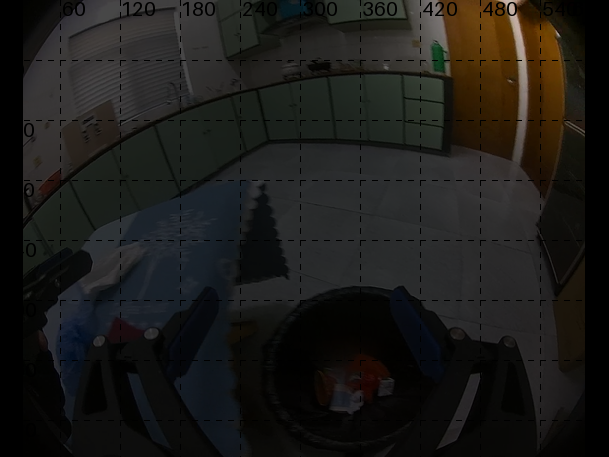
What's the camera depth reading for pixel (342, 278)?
83.7cm.

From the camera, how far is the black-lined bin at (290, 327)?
39.8cm.

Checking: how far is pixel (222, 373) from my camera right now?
16.6cm.

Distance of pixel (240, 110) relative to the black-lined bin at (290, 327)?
236.0cm.

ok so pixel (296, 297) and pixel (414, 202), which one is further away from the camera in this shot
Pixel (414, 202).

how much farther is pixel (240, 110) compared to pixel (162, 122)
69.6cm.

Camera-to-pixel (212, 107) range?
173.1cm.

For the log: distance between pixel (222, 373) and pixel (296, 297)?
64.5cm.

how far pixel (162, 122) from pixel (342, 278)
183.0cm.

